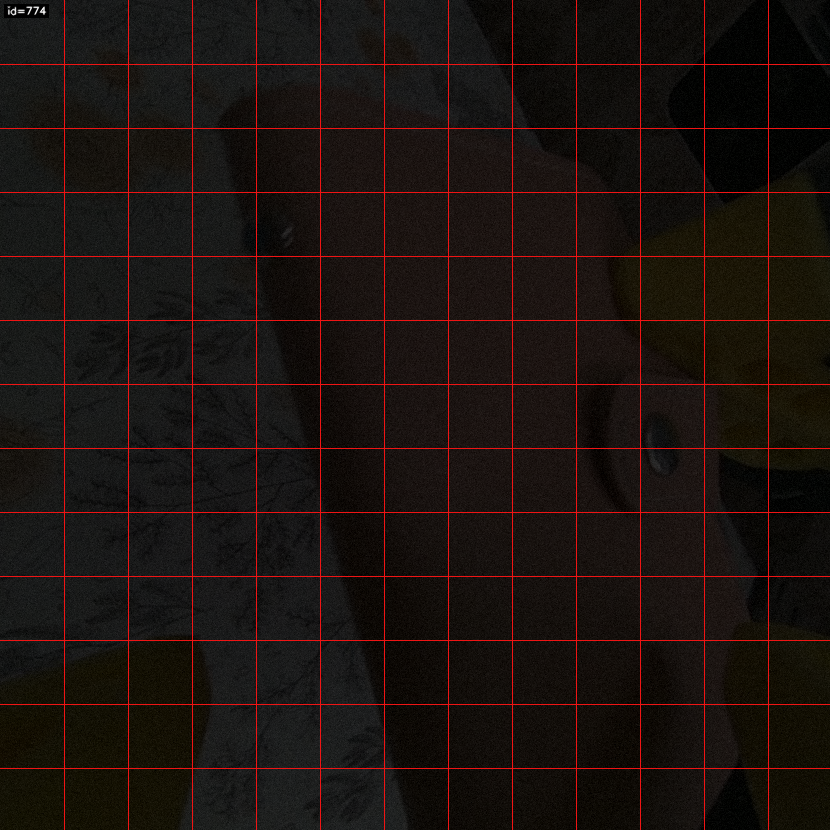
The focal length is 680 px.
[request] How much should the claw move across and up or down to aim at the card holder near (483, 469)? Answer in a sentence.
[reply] For a straight-on approach to the card holder near (483, 469), shift the end effector 0.2 centimetres to the right and 3.0 centimetres up.
